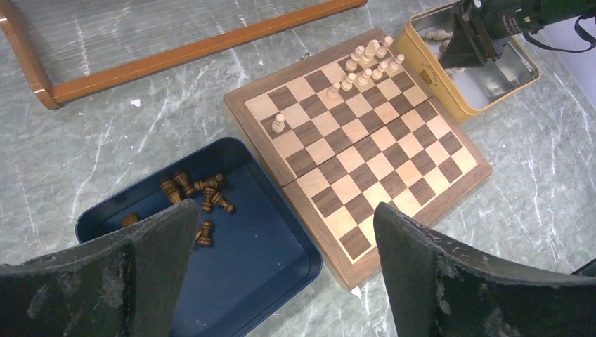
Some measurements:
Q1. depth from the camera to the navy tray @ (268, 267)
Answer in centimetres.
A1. 35.8

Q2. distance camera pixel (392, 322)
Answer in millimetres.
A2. 371

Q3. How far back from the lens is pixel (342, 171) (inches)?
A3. 15.5

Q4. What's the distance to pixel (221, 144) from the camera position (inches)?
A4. 13.8

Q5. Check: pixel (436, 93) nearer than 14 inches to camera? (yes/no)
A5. No.

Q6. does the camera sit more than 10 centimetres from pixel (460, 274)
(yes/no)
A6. No.

